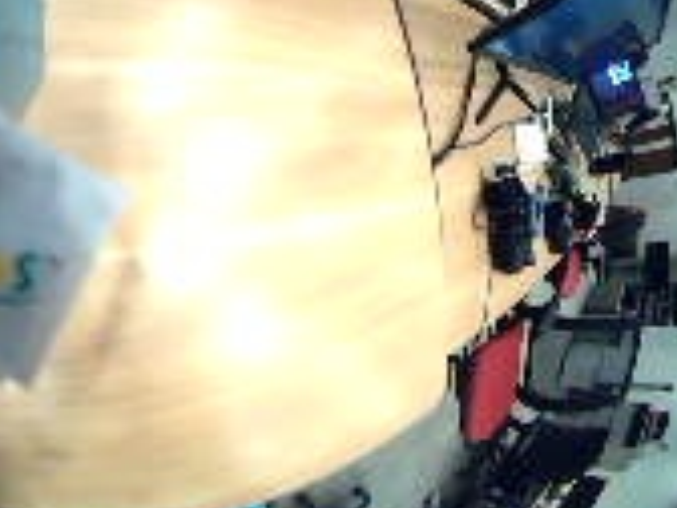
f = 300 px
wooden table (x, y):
column 251, row 203
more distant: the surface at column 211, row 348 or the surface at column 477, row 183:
surface at column 477, row 183
